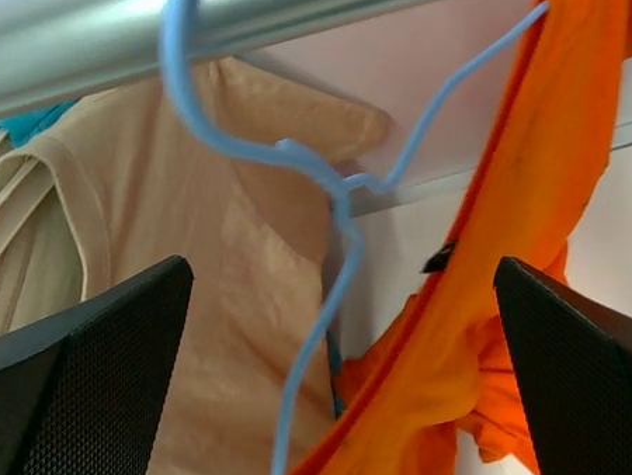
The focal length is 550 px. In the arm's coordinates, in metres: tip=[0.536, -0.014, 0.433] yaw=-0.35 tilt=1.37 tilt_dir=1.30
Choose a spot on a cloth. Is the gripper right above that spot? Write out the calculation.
Cloth: at (422, 352)
Where the gripper would land: (432, 334)
Offset right in the picture ≈ -0.009 m
Offset up in the picture ≈ -0.003 m
Picture right, in the arm's axes = (cos(yaw), sin(yaw)) = (cos(-0.35), sin(-0.35)) = (0.939, -0.343)
Picture up, in the arm's axes = (-sin(yaw), cos(yaw)) = (0.343, 0.939)
Move = offset right × picture right + offset up × picture up = -0.009 × (0.939, -0.343) + (-0.003) × (0.343, 0.939) = (-0.009, 0.000) m
Target = tip + move = (0.536, -0.014) + (-0.009, 0.000) = (0.527, -0.014) m
Length of the move = √((-0.009)² + 0.000²) = 0.009 m
Lined up (within 0.02 m)? 0.009 < 0.02, so yes
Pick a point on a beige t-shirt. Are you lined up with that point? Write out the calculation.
Beige t-shirt: at (148, 196)
Where the gripper would land: (432, 334)
Offset right in the picture ≈ -0.151 m
Offset up in the picture ≈ 0.087 m
Picture right, in the arm's axes = (cos(yaw), sin(yaw)) = (cos(-0.35), sin(-0.35)) = (0.939, -0.343)
Picture up, in the arm's axes = (-sin(yaw), cos(yaw)) = (0.343, 0.939)
Move = offset right × picture right + offset up × picture up = -0.151 × (0.939, -0.343) + 0.087 × (0.343, 0.939) = (-0.112, 0.133) m
Target = tip + move = (0.536, -0.014) + (-0.112, 0.133) = (0.424, 0.119) m
Length of the move = √((-0.112)² + 0.133²) = 0.174 m
Lined up (within 0.02 m)? 0.174 ≥ 0.02, so no
